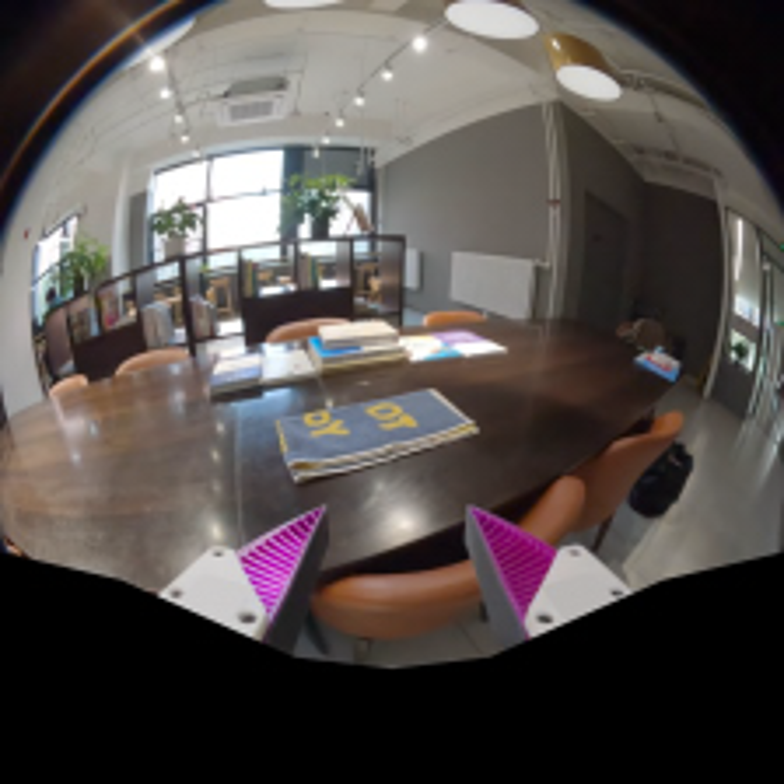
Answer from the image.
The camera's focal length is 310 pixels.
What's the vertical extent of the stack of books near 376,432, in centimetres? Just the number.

2.3

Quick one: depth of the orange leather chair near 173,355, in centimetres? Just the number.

100.1

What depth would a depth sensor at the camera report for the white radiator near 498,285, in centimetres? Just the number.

325.9

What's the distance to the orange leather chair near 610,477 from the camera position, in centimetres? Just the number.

57.6

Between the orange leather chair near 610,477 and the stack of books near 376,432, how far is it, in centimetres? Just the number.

57.2

